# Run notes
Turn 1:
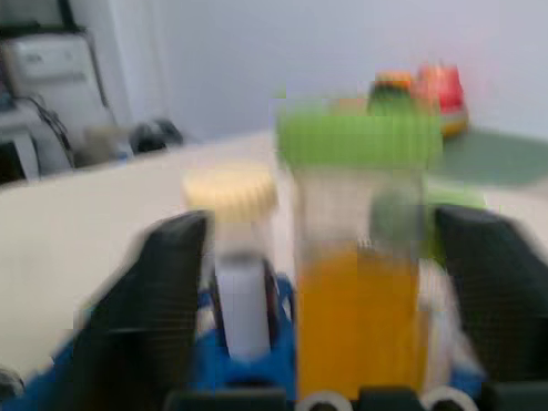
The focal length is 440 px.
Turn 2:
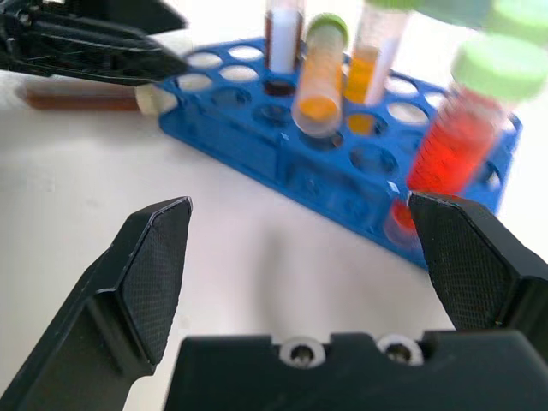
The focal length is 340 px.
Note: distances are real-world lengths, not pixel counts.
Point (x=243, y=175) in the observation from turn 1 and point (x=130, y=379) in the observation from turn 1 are 9.2 centimetres apart.
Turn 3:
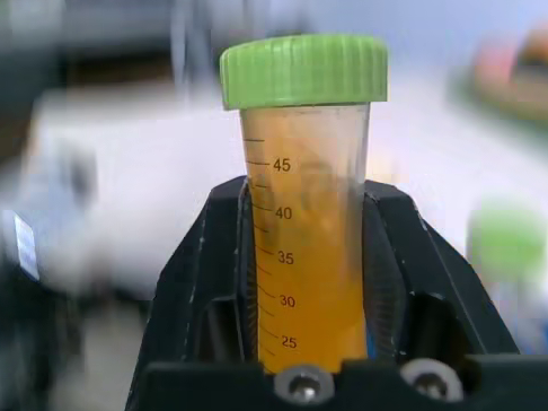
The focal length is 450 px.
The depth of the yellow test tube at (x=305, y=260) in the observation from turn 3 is 9.4 centimetres.
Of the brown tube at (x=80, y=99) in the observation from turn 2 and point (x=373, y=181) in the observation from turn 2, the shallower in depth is point (x=373, y=181) in the observation from turn 2.
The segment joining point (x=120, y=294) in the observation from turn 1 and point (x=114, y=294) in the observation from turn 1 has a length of 0.1 centimetres.
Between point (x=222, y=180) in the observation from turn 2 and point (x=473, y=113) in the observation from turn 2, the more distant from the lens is point (x=222, y=180) in the observation from turn 2.
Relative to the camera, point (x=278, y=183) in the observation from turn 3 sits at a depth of 8.8 centimetres.
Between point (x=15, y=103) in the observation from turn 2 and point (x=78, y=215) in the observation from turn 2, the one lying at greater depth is point (x=15, y=103) in the observation from turn 2.
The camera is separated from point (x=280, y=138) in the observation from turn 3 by 8.4 centimetres.
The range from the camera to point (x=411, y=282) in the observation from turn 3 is 6.8 centimetres.
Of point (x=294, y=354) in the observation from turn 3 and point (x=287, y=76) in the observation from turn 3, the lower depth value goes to point (x=287, y=76) in the observation from turn 3.
